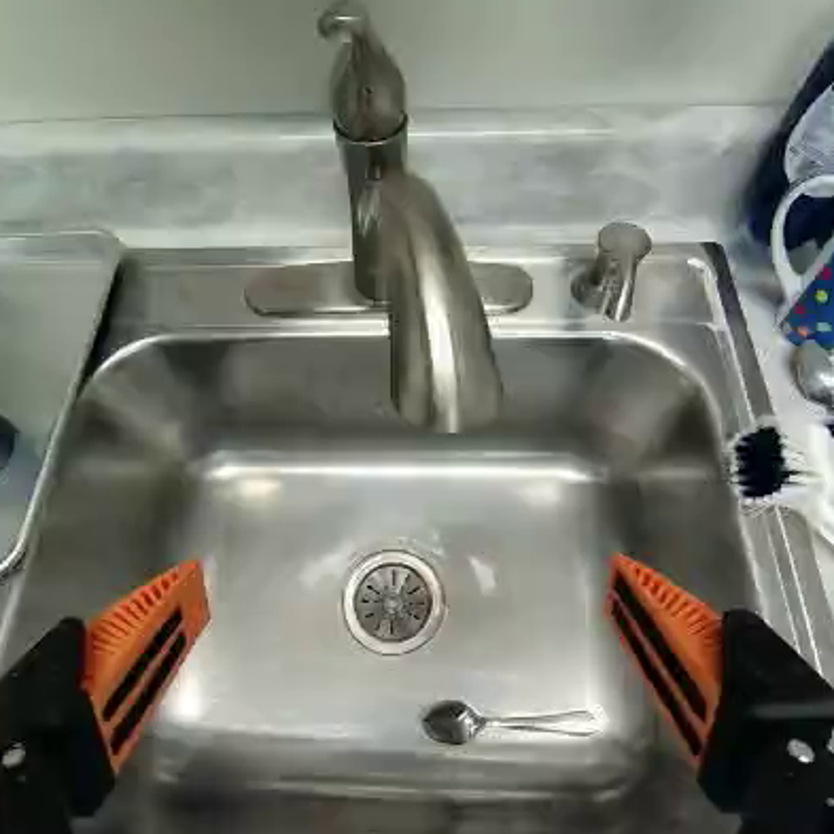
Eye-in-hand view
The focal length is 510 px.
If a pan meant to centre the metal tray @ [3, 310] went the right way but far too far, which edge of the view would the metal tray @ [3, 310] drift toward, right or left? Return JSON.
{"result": "right"}
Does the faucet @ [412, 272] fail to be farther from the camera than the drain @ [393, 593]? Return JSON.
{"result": "yes"}
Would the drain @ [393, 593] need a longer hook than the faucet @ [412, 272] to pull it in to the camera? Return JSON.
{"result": "yes"}
